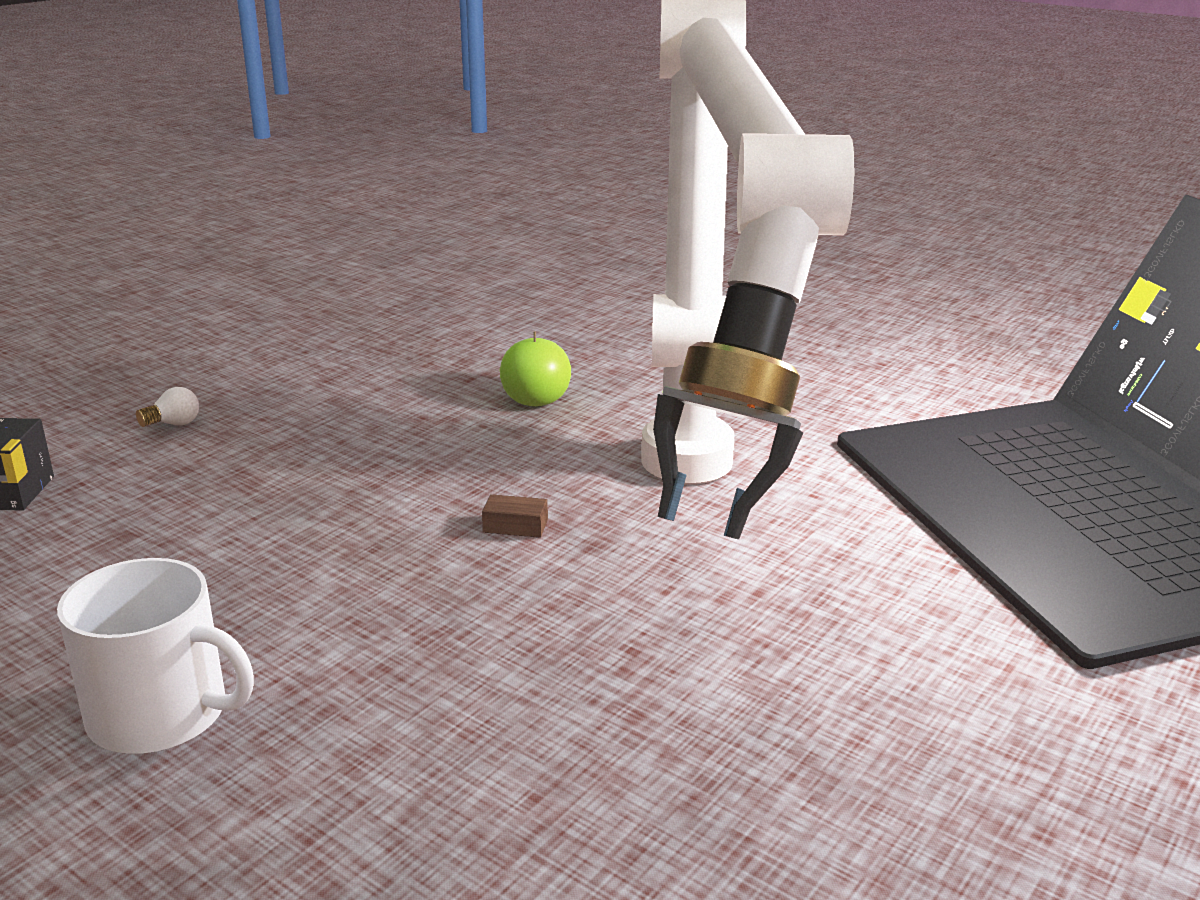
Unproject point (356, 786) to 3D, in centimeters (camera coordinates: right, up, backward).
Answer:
(-14.4, -19.9, -73.1)

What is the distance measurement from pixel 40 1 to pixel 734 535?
367.2 cm

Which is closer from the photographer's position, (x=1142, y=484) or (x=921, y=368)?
(x=1142, y=484)

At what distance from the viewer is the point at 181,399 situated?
1.137 meters

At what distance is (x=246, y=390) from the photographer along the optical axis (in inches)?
48.31

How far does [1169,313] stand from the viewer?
1106 mm

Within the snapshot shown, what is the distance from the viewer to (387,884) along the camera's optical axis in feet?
2.180

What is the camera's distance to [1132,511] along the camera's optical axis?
3.270 feet

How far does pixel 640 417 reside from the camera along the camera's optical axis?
1177 millimetres

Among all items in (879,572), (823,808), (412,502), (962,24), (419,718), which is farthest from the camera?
(962,24)

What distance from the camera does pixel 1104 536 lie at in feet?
3.157

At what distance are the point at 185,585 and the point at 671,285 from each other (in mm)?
451

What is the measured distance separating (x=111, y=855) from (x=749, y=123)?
584 millimetres

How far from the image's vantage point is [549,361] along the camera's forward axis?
1.162m

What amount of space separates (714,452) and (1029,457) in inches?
11.01

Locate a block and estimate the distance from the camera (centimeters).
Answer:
[515,515], 97.5 centimeters

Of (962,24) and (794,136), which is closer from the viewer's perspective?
(794,136)

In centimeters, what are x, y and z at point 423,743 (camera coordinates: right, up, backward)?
(-10.9, -18.1, -76.5)

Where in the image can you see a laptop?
(1081, 475)
